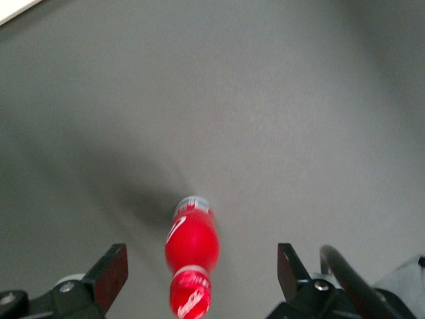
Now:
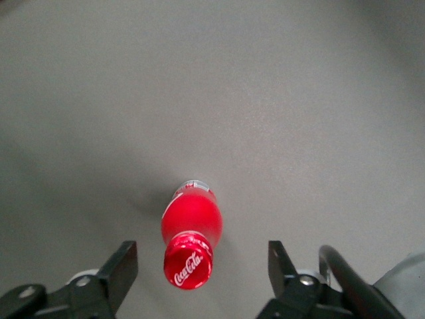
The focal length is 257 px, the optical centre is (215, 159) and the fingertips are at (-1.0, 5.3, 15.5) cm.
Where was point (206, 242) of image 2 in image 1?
[206, 278]
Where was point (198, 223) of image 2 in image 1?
[198, 256]
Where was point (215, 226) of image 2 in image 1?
[213, 255]
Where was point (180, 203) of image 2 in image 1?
[183, 231]
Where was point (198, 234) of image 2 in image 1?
[199, 273]
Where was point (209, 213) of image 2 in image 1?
[208, 243]
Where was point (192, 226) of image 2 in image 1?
[194, 260]
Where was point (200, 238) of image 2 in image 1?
[201, 278]
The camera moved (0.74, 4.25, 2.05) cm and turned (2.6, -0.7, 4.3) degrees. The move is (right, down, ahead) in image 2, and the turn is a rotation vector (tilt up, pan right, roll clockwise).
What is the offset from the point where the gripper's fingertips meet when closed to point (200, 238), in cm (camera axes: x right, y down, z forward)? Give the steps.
In image 1: (201, 278)
Lens distortion: small
With the camera's turn undone = (201, 278) rotated by (-2.6, 0.7, -4.3) degrees = (213, 293)
Disparity in y = 293 - 238 = 55 px
Pixels from centre = 293 - 159 = 134 px
Depth = (focal length * move down - pixels from centre * move ahead) / disparity = (257 * 4.25 - 134 * 2.05) / 55 = (1092.25 - 274.7) / 55 = 817.55 / 55 = 14.9 cm
Right of the camera = (x - centre x) * depth / focal length = (200 - 215) * 14.9 / 257 = -0.9 cm
Down from the camera = (y - centre y) * depth / focal length = (238 - 159) * 14.9 / 257 = 4.6 cm
From the fingertips = (right, down, depth) - fingertips = (-0.9, 4.6, 14.9) - (-1.0, 5.3, 15.5) = (0.1, -0.7, -0.6) cm
If I closed now, would that point be between the fingertips? yes
